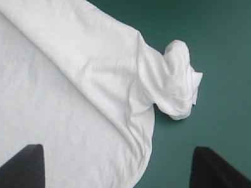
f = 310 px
Tell me the sideways offset of the shirt seen at (x=9, y=62) relative to the end effector. (Unit: cm) Digits only. Use signs: + is left. -> +15.4
left or right to line up w/ the bunched sleeve seen at (x=178, y=84)? -> right
What's the approach-axis offset to the shirt seen at (x=9, y=62) from the fingertips in cm? Digits only. -> 32.7
Distance from the jaw tips to the bunched sleeve seen at (x=178, y=84) along the approach axis in cm? Digits only. -> 27.9
